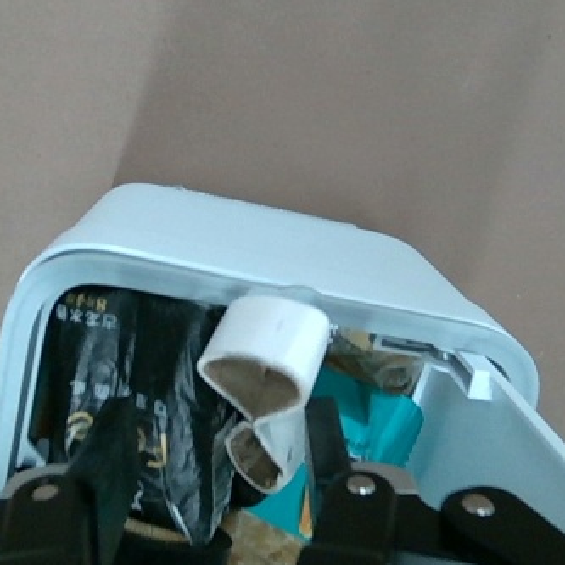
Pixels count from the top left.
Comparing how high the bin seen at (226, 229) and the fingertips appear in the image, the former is higher.
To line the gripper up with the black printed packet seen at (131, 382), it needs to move 2 cm left.
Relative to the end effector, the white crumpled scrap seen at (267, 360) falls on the right.
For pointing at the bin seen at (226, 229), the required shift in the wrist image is up.
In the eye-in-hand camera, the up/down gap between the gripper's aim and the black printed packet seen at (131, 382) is 1 cm up.
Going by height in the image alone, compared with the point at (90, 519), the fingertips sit higher.
